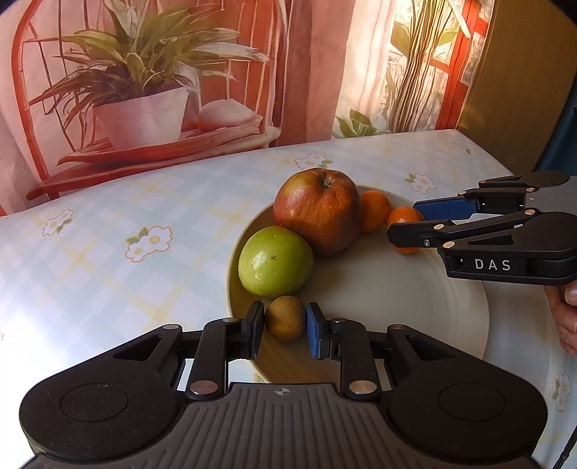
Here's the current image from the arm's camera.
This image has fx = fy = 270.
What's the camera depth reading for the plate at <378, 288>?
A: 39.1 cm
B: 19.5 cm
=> B
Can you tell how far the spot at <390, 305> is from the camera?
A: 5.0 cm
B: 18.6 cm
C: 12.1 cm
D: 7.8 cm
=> B
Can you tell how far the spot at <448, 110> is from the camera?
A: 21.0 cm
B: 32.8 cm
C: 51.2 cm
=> C
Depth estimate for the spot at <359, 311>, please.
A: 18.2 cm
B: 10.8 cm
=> A
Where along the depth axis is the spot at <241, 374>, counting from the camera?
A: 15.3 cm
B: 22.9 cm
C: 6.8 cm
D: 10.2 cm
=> A
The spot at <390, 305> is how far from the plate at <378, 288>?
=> 1.6 cm
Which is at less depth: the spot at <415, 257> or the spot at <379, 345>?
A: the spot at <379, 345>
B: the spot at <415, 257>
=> A
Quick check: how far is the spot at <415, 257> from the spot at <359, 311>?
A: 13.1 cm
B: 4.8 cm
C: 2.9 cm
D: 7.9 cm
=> D
